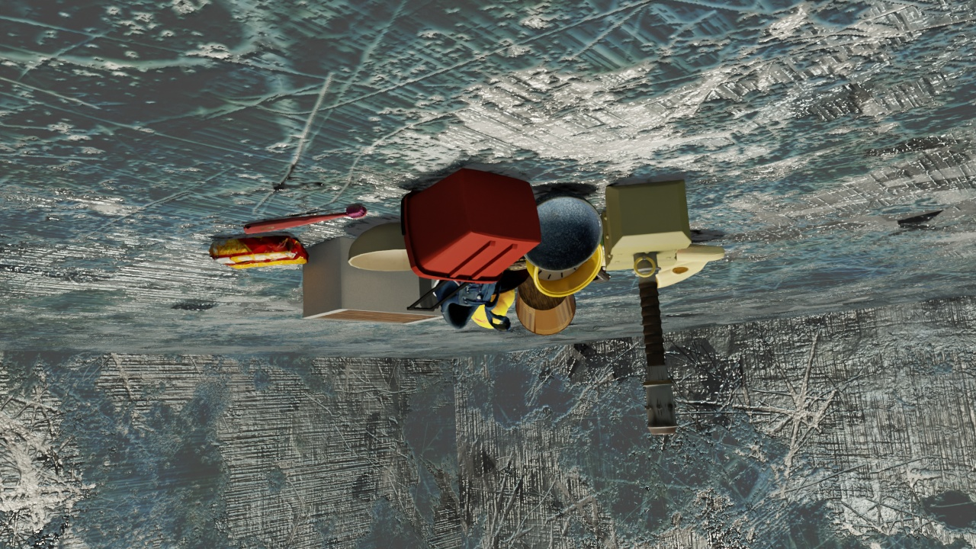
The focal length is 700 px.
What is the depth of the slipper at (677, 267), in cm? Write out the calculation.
Edges: (644, 273), (724, 251)
True span across the line of sight ≈ 14.6 cm
Apparent span = √((724 − 644)² + (273 − 251)²) = 83 px
Depth = focal length × true span ÷ apparent span = 700 × 14.6 ÷ 83 = 123.1 cm
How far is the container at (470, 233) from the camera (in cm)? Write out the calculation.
Edges: (401, 226), (539, 226)
True span across the line of sight ≈ 17.8 cm
Apparent span = 539 − 401 = 138 px
Depth = focal length × true span ÷ apparent span = 700 × 17.8 ÷ 138 = 90.3 cm
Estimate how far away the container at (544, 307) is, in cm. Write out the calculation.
Edges: (515, 306), (575, 306)
True span across the line of sight ≈ 12.5 cm
Apparent span = 575 − 515 = 60 px
Depth = focal length × true span ÷ apparent span = 700 × 12.5 ÷ 60 = 145.8 cm
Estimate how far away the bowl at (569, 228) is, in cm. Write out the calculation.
Edges: (527, 261), (595, 208)
True span across the line of sight ≈ 11.6 cm
Apparent span = √((595 − 527)² + (261 − 208)²) = 86 px
Depth = focal length × true span ÷ apparent span = 700 × 11.6 ÷ 86 = 94.4 cm
